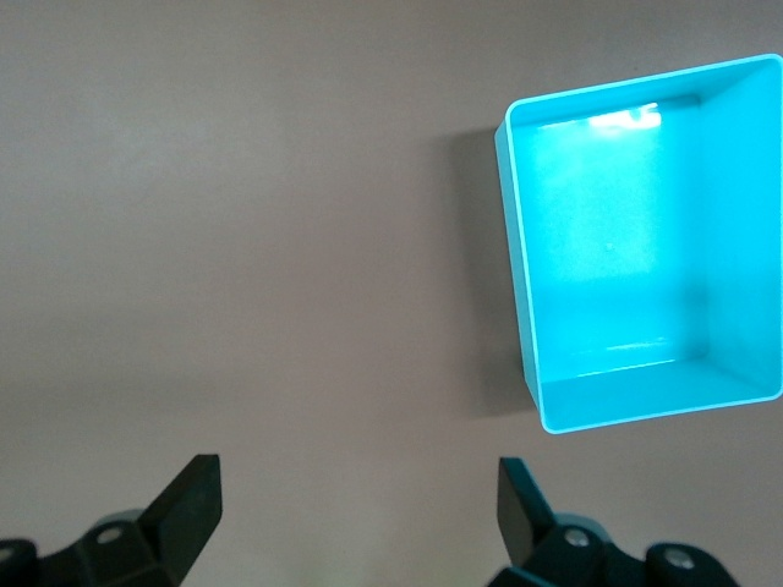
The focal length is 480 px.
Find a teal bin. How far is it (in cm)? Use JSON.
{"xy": [640, 184], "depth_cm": 52.0}
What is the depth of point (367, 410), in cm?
57.9
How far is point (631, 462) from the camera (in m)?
0.59
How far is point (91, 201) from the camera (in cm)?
52.9
